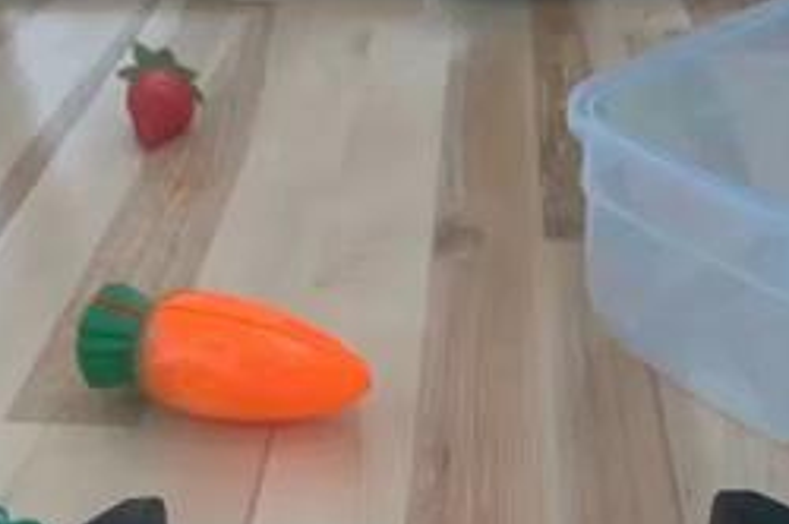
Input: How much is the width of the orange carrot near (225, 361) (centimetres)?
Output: about 3.7 centimetres
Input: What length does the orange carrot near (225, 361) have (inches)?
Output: about 3.6 inches
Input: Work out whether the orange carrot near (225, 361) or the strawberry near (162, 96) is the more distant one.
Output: the strawberry
